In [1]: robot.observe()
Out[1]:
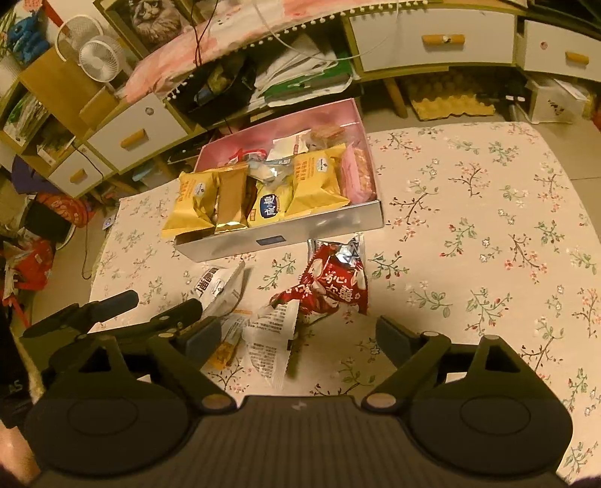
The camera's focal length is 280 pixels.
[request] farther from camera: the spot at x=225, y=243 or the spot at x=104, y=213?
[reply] The spot at x=104, y=213
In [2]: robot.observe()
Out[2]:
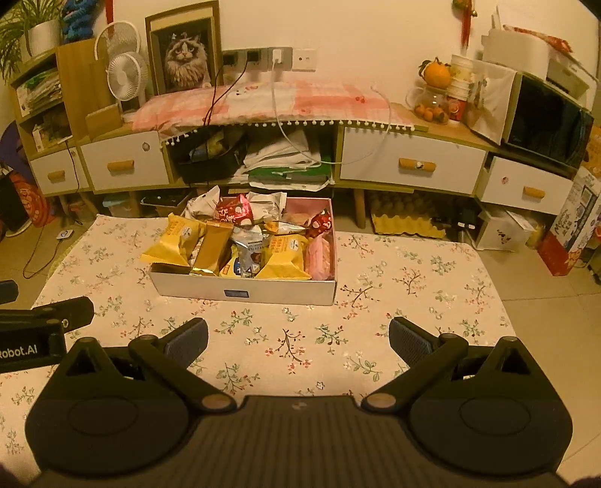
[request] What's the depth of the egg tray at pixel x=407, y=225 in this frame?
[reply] 97.9 centimeters
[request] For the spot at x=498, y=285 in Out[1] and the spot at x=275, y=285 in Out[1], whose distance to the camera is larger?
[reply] The spot at x=275, y=285 in Out[1]
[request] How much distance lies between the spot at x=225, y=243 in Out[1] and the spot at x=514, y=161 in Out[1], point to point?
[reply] 38.6 centimeters
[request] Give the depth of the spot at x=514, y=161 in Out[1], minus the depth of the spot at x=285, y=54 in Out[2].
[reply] -52.7 centimeters
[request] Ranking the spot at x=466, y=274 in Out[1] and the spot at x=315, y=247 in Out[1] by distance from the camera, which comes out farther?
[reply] The spot at x=315, y=247 in Out[1]
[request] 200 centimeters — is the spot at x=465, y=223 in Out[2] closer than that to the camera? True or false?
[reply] True
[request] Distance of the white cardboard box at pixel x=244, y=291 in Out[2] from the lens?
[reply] 35.0 centimeters
